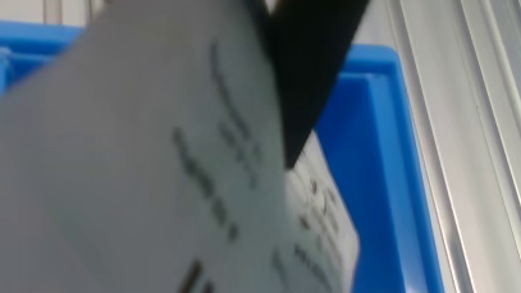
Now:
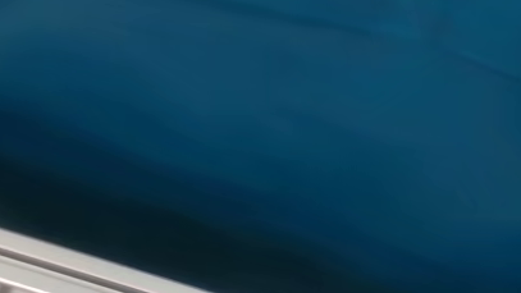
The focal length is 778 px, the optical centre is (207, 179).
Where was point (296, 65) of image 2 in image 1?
out of view
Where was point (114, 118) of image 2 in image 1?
out of view
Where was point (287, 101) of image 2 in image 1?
out of view
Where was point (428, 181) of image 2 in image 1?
out of view
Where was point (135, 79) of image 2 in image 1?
out of view
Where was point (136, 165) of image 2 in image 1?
out of view
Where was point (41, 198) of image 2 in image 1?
out of view
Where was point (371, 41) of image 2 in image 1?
out of view
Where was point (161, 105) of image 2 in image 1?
out of view
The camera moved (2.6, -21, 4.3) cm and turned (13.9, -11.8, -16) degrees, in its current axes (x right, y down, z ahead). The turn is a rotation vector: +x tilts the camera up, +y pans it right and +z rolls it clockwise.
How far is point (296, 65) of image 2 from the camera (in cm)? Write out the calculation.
Match in image 1: out of view, so can't triangulate
Estimated depth: about 46.2 cm
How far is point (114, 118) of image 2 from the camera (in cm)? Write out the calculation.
Match in image 1: out of view, so can't triangulate
Estimated depth: about 52.6 cm
